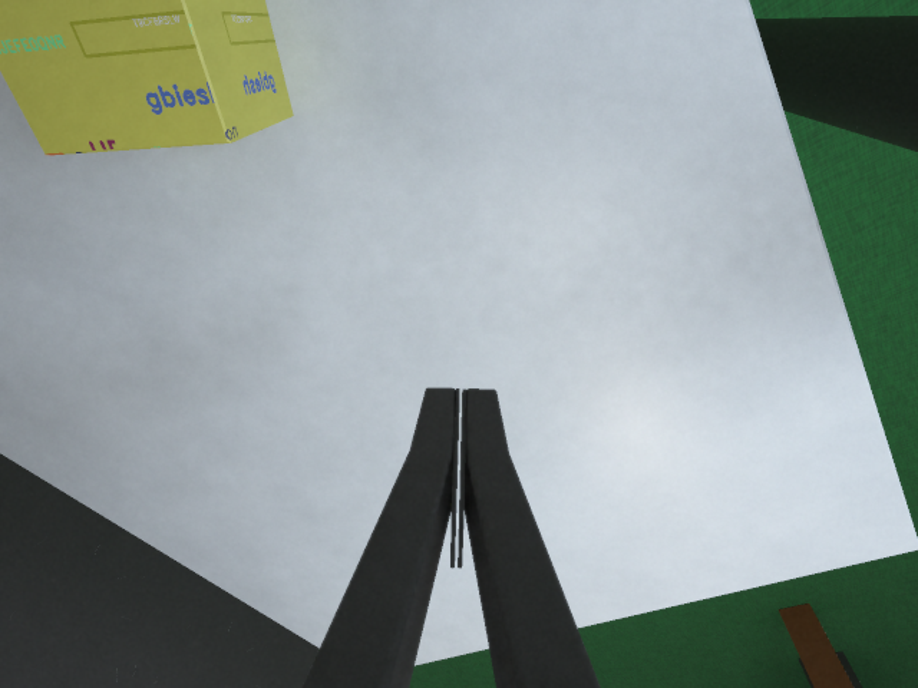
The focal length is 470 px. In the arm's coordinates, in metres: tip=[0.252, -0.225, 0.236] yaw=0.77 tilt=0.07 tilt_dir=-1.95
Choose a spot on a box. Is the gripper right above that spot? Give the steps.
Box: pixel (141, 72)
Going straight down, the gripper lands at: (480, 241)
Gap right in the image ≈ -0.119 m
Gap up in the image ≈ 0.083 m
Image right, in the arm's axes = (cos(yaw), sin(yaw)) = (cos(0.77), sin(0.77)) = (0.718, 0.696)
Image up, in the arm's axes = (-sin(yaw), cos(yaw)) = (-0.696, 0.718)
Move = gap right * image right + gap up * image up = -0.119 * (0.718, 0.696) + 0.083 * (-0.696, 0.718) = (-0.143, -0.023) m
New position = tip + move = (0.252, -0.225) + (-0.143, -0.023) = (0.109, -0.248) m
Distance to move = sqrt((-0.143)^2 + (-0.023)^2) = 0.145 m
Lined up (within 0.02 m)? 0.145 >= 0.02, so no
